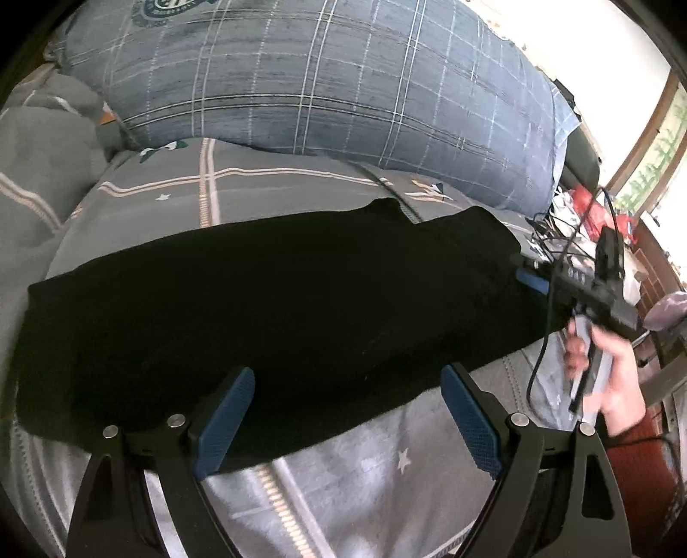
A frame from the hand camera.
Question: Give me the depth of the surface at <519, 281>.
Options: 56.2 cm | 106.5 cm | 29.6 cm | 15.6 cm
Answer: 29.6 cm

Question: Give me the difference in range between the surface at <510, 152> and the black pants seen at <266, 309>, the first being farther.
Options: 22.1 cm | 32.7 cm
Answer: 32.7 cm

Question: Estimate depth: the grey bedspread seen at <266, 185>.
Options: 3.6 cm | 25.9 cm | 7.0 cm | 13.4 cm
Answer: 25.9 cm

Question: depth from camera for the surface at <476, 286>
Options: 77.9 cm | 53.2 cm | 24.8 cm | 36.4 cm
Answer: 24.8 cm

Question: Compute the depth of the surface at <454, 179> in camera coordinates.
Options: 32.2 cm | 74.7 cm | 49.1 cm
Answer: 49.1 cm

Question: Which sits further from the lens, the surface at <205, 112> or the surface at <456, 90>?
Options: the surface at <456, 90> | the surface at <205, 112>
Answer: the surface at <456, 90>

